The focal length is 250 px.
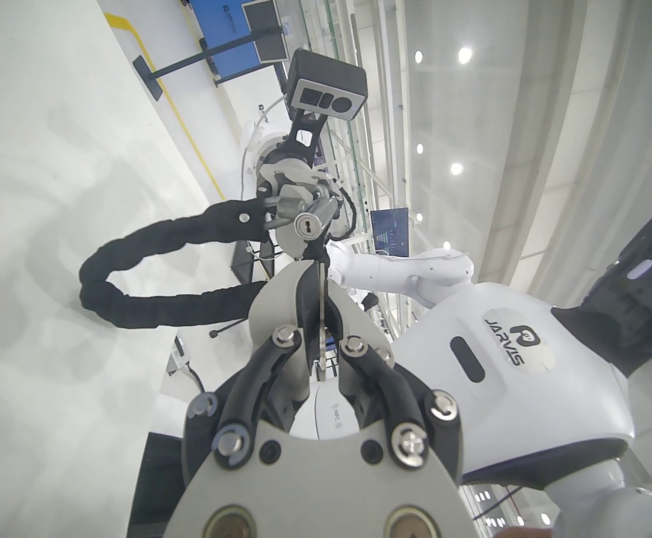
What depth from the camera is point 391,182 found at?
5656mm

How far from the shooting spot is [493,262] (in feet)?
15.826

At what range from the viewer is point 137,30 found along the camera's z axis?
1.873 meters

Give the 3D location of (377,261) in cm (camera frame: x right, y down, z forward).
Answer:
(12.7, -4.4, 56.1)

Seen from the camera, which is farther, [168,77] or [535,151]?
[535,151]

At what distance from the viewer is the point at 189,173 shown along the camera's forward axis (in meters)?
0.546

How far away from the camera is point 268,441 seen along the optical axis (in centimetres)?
6.1

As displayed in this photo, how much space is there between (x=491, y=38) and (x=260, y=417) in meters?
4.932

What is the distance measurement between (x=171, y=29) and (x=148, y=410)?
13.653ft

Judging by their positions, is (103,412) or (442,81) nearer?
(103,412)

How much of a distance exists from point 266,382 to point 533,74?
190.10 inches

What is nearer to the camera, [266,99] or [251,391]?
[251,391]

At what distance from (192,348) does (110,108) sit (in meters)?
1.460

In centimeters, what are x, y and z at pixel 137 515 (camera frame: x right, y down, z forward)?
(-51.2, 64.6, 59.5)

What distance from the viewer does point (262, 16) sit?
5.841 ft

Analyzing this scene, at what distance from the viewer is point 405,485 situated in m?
0.052

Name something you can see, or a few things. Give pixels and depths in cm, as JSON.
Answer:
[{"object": "keyhole", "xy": [307, 225], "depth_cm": 15.3}, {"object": "key", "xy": [322, 305], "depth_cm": 11.6}]

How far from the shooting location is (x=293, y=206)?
0.175 meters
